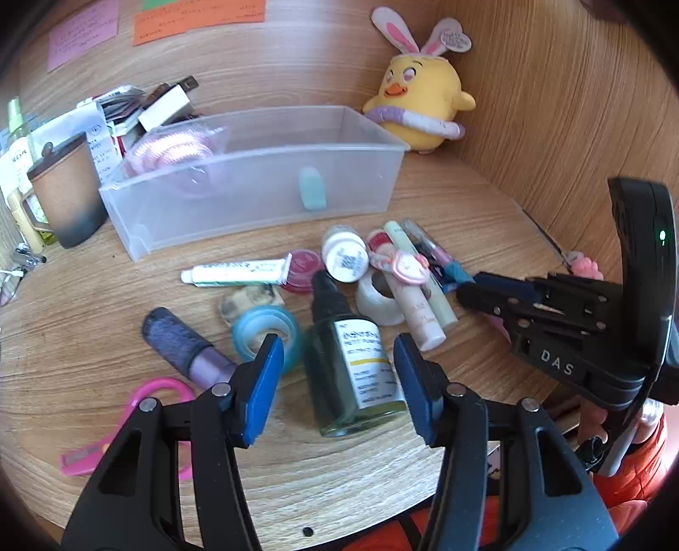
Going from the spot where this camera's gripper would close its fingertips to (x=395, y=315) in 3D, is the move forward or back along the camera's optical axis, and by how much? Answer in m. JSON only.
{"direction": "forward", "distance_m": 0.026}

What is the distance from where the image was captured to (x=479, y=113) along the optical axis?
0.324 metres

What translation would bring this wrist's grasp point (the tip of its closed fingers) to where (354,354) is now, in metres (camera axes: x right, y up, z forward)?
(0.007, 0.001, -0.026)

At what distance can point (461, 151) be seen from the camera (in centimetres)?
39.3

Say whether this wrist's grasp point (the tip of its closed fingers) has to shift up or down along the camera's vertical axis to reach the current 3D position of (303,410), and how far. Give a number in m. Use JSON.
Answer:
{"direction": "down", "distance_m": 0.038}

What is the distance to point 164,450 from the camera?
0.160ft

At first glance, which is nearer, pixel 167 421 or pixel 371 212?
pixel 167 421

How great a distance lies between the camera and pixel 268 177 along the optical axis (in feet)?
0.603

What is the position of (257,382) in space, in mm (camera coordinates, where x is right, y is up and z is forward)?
(-27, -36, 78)

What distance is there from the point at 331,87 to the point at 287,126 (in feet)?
0.553

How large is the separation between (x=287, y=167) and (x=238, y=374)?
0.500 ft

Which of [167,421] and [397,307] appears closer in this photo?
[167,421]

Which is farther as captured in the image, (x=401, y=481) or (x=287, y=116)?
(x=287, y=116)

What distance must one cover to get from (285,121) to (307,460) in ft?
1.121

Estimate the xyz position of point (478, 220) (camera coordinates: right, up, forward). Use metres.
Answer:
(0.163, 0.062, 0.270)

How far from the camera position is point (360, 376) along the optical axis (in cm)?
9.7

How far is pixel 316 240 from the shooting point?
0.218 meters

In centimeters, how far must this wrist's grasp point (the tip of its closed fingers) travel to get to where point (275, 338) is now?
3.8

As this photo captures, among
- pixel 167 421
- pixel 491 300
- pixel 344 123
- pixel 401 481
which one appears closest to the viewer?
pixel 167 421

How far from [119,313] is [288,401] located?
147mm

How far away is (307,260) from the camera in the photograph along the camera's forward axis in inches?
7.08

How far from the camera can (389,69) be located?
323mm

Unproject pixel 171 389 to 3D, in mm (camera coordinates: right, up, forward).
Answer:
(-98, -68, 119)

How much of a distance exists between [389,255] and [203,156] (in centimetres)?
14.4

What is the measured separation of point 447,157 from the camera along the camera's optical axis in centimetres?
40.2

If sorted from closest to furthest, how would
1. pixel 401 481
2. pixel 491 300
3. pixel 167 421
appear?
pixel 167 421
pixel 401 481
pixel 491 300

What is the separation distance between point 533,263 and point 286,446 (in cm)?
28.7
